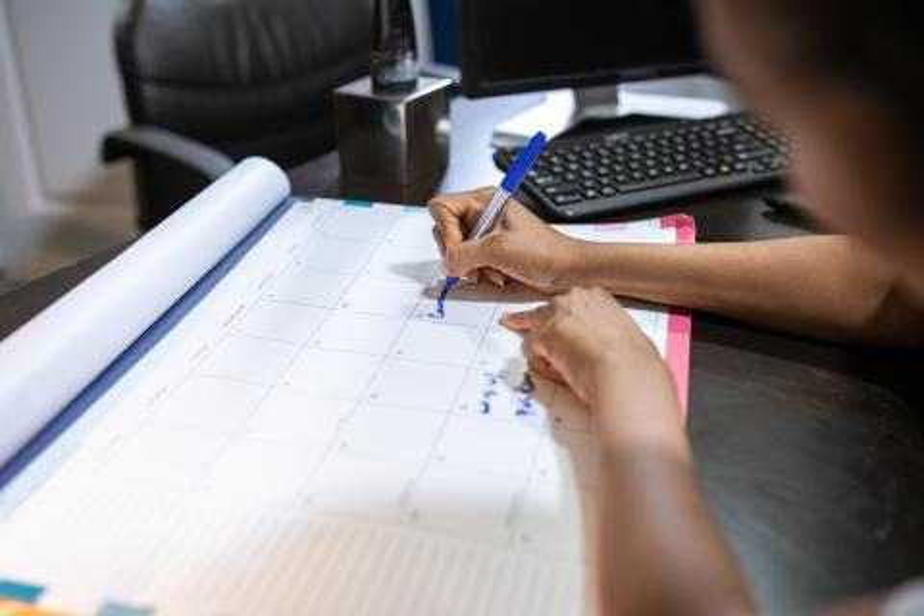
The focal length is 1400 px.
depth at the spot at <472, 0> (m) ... 1.4
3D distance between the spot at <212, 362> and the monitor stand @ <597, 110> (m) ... 0.6
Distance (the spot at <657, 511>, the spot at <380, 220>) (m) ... 0.5
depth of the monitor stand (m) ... 1.6
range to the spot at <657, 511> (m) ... 0.9
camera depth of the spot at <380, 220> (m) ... 1.3
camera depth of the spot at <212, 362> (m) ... 1.1
